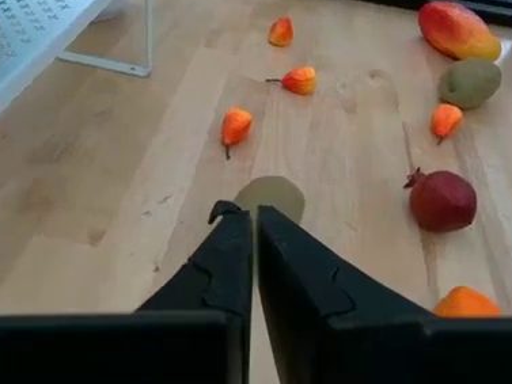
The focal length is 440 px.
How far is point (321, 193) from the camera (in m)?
0.37
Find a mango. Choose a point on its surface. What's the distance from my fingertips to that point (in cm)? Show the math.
Where the fingertips would meet: at (250, 220), depth ≈ 11.0 cm
Mango: at (455, 30), depth ≈ 55.1 cm
Forward = object depth − fingertip depth = 55.1 − 11.0 = 44.1 cm
Right of the fingertips ≈ 30.0 cm
Down from the fingertips ≈ -16.3 cm
Straight-line distance = √(forward² + right² + down²) = √(44.1² + 30.0² + (-16.3)²) = 55.8 cm
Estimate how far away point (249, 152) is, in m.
0.40
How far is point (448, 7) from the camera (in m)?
0.57
